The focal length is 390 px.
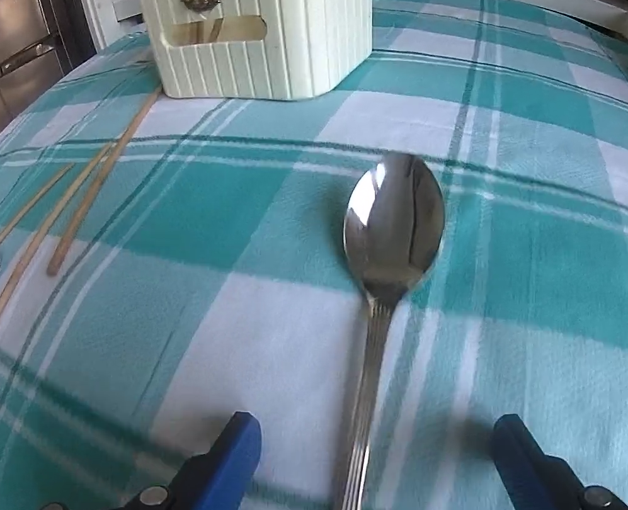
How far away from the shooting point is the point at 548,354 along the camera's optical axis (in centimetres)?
12.0

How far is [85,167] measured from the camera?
0.25 meters

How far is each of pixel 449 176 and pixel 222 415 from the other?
15.5 centimetres

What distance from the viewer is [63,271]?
183mm

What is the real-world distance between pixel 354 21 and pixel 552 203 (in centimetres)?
20.2

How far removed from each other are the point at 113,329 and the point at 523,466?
16.2cm

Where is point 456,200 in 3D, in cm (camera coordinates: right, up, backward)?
(6.8, 2.8, -17.7)

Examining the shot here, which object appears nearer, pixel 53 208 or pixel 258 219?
pixel 258 219

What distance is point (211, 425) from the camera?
121 millimetres

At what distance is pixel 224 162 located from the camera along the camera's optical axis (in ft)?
0.72

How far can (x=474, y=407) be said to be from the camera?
113 mm

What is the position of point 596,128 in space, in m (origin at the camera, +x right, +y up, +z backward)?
(0.201, 0.104, -0.220)

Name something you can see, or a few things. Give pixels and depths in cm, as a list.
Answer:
- spoon [382, 318]: 13.8 cm

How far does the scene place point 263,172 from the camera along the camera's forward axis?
20.8 cm

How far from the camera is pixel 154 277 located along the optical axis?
0.17 meters

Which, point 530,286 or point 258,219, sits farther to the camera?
point 258,219

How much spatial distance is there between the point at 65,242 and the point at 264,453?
0.573 feet

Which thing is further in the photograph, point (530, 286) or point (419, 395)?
point (530, 286)
